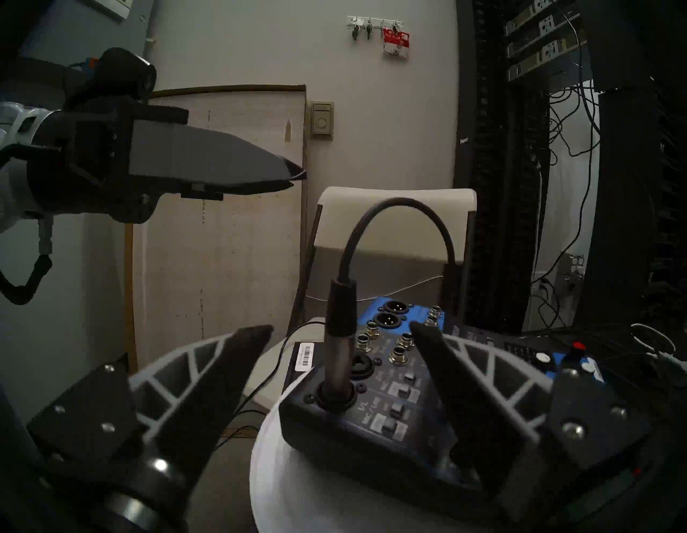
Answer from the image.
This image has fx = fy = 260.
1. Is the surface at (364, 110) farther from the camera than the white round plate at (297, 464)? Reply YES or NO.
YES
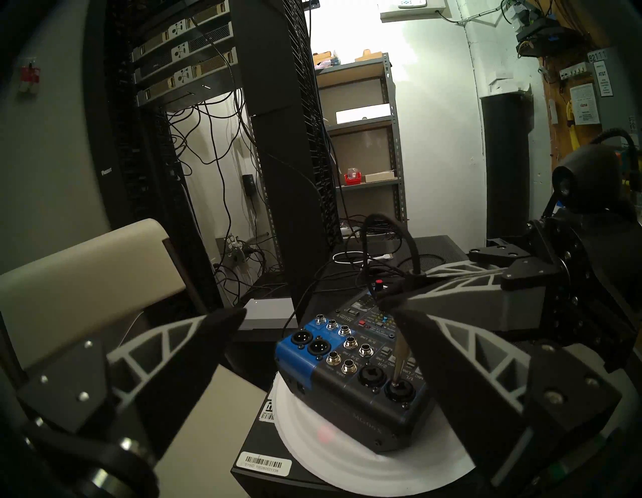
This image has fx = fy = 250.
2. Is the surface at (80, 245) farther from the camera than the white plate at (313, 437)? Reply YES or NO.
YES
